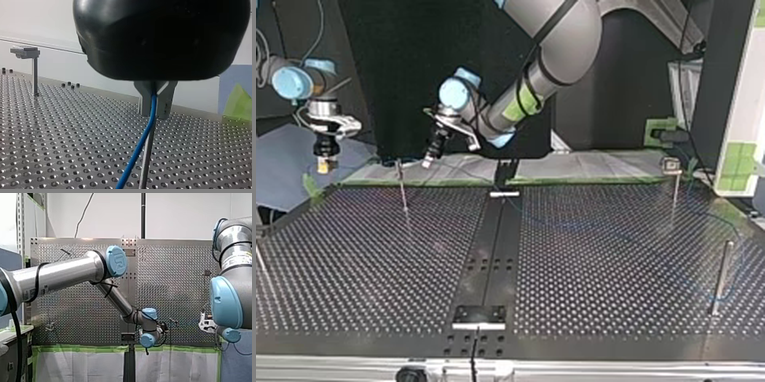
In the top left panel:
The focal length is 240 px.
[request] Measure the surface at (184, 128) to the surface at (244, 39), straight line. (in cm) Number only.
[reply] 80.3
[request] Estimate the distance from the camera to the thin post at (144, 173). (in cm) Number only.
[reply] 25.9
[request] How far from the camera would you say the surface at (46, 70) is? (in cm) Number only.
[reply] 128.9
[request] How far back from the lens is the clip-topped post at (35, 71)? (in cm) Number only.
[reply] 57.0
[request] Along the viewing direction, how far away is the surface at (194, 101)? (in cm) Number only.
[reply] 105.6
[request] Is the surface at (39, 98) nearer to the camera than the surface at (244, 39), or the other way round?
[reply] surface at (39, 98)
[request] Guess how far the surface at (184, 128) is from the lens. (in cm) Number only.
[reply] 48.6
